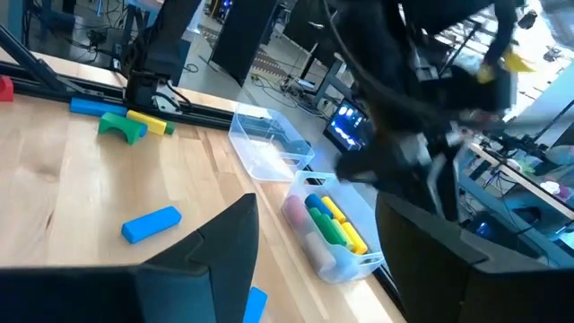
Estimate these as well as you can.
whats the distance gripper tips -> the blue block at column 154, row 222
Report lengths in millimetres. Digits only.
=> 349
